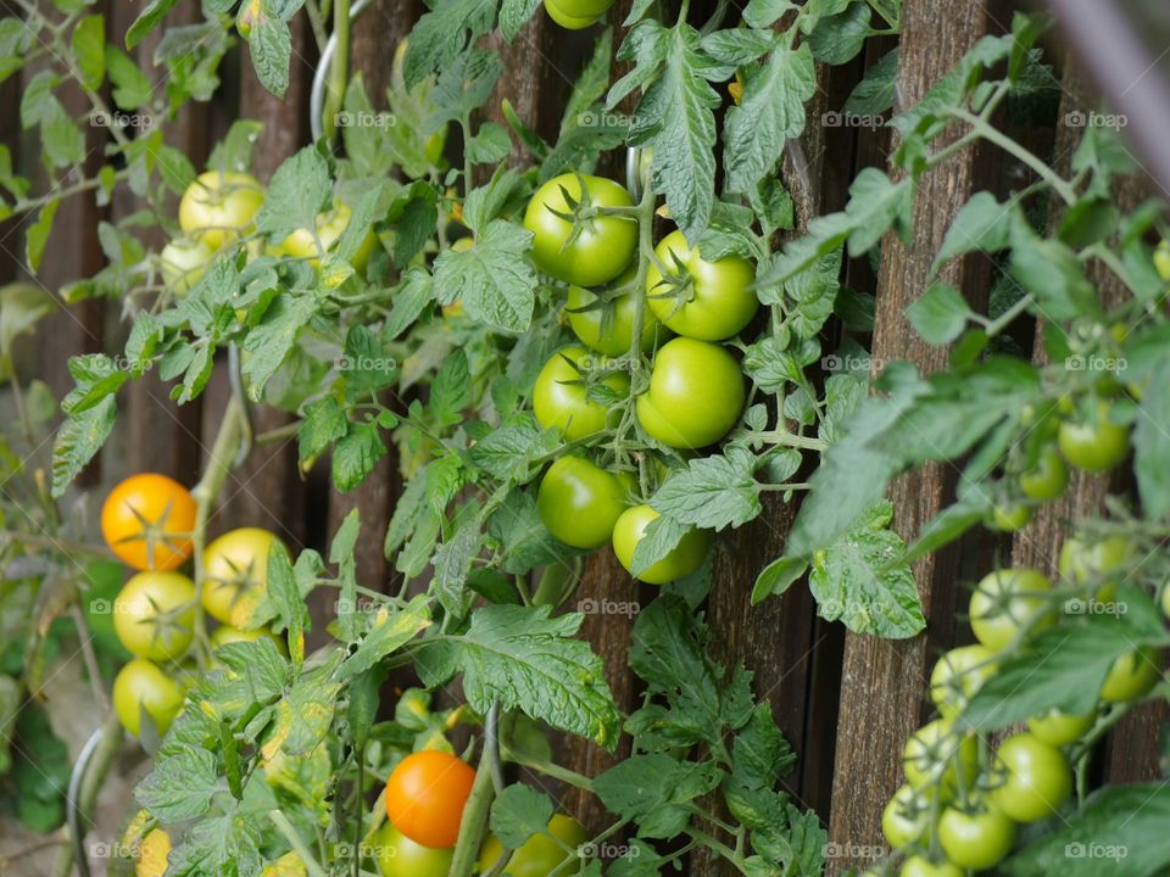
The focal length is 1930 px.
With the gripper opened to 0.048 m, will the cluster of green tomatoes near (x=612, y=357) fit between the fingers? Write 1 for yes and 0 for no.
0

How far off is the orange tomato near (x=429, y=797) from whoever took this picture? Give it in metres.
1.107

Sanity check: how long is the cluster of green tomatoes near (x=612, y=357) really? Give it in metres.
0.207

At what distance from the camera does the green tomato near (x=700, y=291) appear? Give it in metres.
0.982

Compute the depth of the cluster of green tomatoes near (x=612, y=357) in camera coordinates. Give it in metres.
1.032

